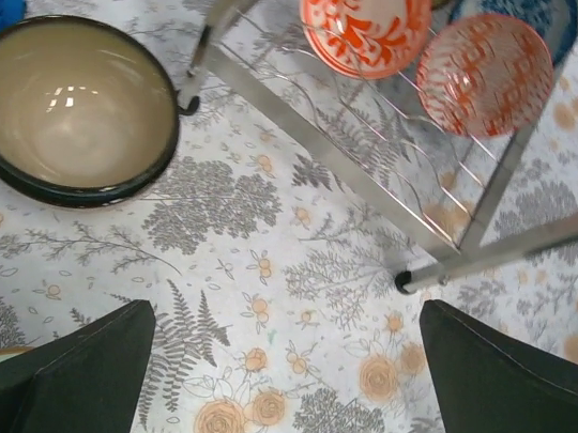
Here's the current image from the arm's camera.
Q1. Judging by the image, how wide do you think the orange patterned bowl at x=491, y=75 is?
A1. Somewhere near 11.7 centimetres.

